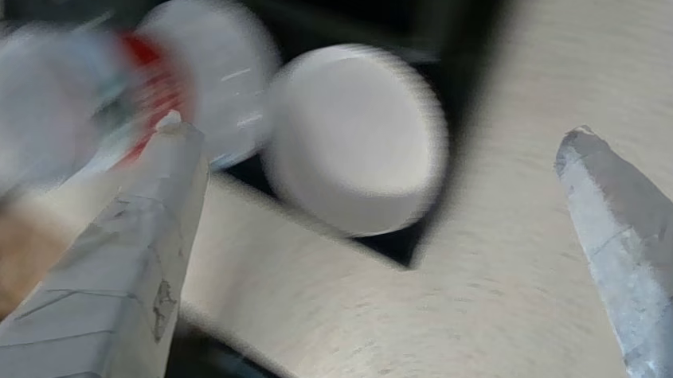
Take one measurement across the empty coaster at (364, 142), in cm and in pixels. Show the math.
Actual span ≈ 9.9 cm
Edge pixels: (271, 127), (447, 156)
Span in the image = √((447 − 271)² + (156 − 127)²) = 178 px
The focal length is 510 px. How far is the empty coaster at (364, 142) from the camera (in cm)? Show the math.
Depth = focal length × actual span ÷ span in the image = 510 × 9.9 ÷ 178 = 28.4 cm
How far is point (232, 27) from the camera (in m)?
0.28
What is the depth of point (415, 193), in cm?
27.5
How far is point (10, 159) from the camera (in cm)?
20.6
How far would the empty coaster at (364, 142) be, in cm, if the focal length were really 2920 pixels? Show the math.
Depth = focal length × actual span ÷ span in the image = 2920 × 9.9 ÷ 178 = 162.4 cm
